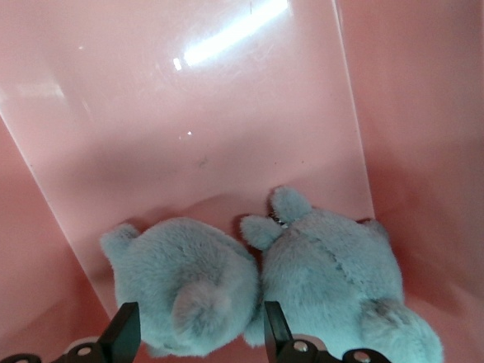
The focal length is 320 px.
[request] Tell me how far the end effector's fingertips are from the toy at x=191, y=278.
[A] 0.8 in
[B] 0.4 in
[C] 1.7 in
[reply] [A]
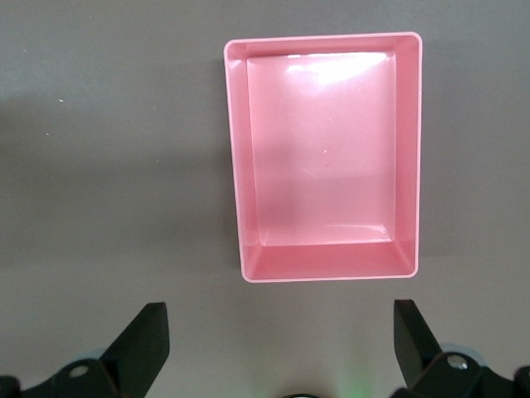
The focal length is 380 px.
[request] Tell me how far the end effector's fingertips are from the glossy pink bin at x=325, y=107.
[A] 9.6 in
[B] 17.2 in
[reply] [B]
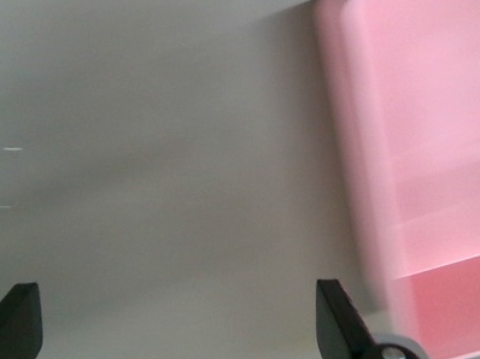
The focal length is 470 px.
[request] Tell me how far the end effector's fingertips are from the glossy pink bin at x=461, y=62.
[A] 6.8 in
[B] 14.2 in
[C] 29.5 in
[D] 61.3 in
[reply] [B]
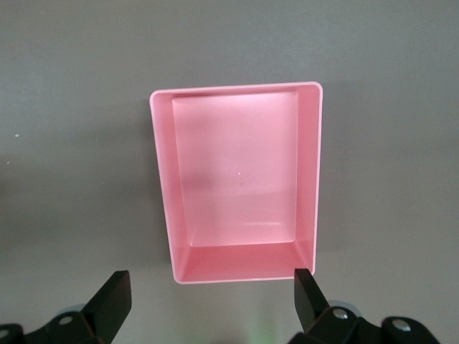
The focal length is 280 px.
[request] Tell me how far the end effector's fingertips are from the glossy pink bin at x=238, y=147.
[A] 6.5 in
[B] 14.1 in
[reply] [B]
